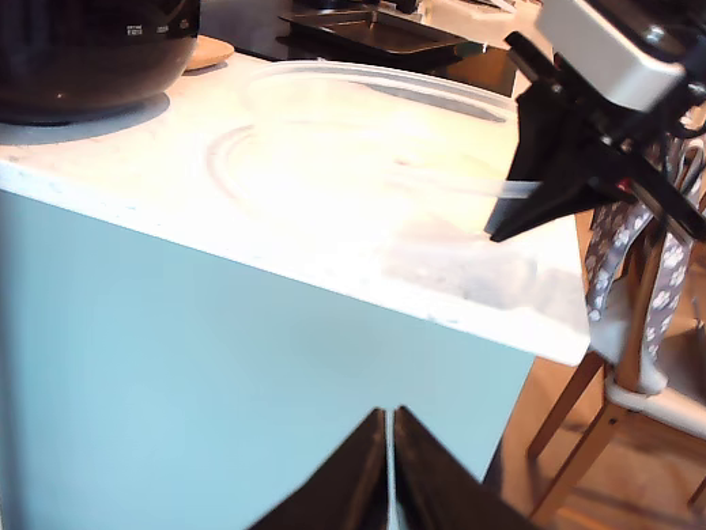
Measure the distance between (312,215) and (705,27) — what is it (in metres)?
0.248

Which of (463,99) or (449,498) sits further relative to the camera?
(463,99)

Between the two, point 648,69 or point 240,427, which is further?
point 240,427

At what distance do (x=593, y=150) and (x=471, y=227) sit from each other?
0.453ft

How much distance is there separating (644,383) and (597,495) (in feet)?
2.023

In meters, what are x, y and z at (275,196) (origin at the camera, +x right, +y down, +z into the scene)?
(-0.055, -0.049, 0.441)

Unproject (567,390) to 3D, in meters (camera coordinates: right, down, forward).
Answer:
(0.560, 0.329, 1.573)

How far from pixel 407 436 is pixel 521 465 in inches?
61.85

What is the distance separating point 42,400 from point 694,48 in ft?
1.701

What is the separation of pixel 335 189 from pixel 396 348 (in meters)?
0.140

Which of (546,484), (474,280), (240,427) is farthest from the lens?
(546,484)

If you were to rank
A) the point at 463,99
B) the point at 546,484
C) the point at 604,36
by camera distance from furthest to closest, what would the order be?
the point at 546,484
the point at 463,99
the point at 604,36

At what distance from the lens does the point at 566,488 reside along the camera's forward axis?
1248mm

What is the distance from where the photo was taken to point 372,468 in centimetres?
10.2

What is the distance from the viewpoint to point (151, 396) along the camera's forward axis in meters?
0.481

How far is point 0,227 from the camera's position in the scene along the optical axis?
0.432m

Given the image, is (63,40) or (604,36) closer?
(604,36)

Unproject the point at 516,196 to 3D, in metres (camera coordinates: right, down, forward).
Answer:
(0.101, -0.042, 0.379)

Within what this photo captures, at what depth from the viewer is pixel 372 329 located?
0.397 metres

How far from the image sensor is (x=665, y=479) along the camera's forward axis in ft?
5.326

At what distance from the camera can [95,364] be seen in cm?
48.0

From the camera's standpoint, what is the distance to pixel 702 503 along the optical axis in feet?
5.141

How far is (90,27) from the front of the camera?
1.371ft
